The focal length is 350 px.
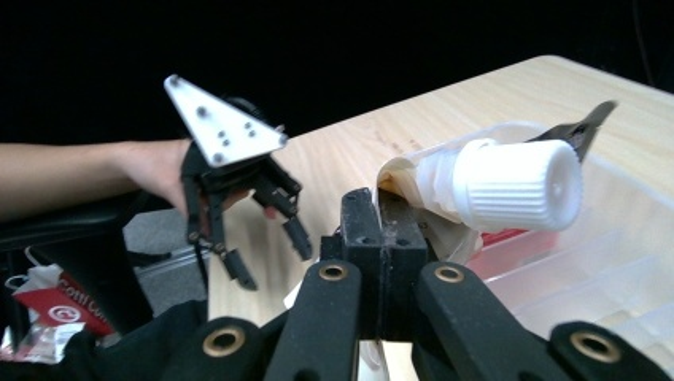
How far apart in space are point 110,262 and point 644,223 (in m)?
0.545

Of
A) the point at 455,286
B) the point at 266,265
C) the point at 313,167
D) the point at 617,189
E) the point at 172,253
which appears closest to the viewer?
the point at 455,286

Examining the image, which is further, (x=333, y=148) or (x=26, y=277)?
(x=26, y=277)

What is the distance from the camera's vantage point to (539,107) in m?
0.475

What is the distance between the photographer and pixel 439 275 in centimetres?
7.1

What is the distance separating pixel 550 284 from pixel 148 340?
1.255 feet

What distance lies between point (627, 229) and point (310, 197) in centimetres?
30.3

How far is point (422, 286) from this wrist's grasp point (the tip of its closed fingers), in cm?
4.5

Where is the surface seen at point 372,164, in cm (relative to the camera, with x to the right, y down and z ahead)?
(4.9, -3.6, 45.4)

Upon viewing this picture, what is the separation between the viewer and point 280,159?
1.684ft

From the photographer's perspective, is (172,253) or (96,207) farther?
(172,253)

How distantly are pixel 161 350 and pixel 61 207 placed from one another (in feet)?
0.648

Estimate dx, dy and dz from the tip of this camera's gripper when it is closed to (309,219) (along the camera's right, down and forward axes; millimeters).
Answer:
(-40, 24, 286)

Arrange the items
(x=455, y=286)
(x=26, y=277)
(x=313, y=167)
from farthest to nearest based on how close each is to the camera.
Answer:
(x=26, y=277) > (x=313, y=167) > (x=455, y=286)

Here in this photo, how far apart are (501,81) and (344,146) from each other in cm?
28.0

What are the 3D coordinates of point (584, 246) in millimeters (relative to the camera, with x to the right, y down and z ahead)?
(166, 37, 229)

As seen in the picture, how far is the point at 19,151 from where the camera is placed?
36.2cm

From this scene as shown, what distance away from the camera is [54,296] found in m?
1.004

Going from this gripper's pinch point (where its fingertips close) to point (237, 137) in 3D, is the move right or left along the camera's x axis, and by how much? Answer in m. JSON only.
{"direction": "left", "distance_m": 0.081}

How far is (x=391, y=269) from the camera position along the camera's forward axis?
0.077 metres

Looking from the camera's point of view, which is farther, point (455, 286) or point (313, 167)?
point (313, 167)

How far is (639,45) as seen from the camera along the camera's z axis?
1263 mm

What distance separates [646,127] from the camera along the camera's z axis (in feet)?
1.316

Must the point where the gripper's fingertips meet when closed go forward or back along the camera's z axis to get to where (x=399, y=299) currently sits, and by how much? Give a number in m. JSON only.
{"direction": "back", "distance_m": 0.034}

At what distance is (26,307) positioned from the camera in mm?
1089

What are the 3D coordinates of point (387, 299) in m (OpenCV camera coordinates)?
(0.012, 0.025, 0.079)

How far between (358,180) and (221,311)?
217 mm
